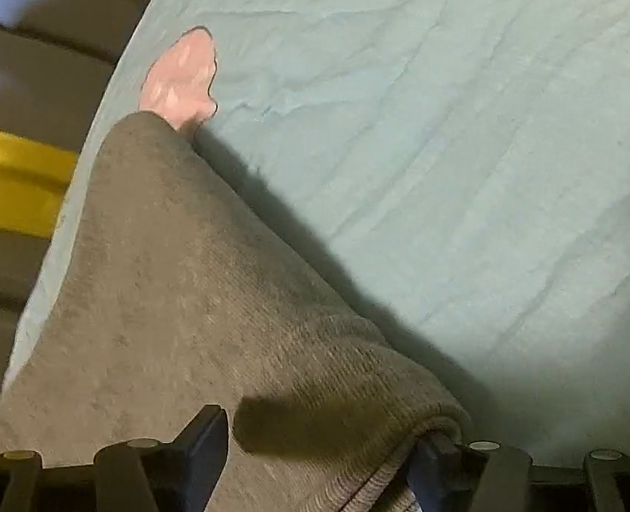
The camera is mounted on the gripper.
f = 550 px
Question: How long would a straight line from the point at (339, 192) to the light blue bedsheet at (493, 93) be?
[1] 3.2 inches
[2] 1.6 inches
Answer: 1

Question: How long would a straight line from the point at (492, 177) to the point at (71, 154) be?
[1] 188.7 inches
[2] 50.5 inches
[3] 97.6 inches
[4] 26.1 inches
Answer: 2

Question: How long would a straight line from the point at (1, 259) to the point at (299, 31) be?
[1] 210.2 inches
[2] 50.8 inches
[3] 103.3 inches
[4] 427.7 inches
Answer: 2

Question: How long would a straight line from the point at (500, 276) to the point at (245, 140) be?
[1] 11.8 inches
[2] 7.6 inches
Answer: 2

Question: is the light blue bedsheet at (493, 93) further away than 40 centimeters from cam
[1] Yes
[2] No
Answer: 2

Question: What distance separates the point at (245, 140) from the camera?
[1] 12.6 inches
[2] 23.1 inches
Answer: 1

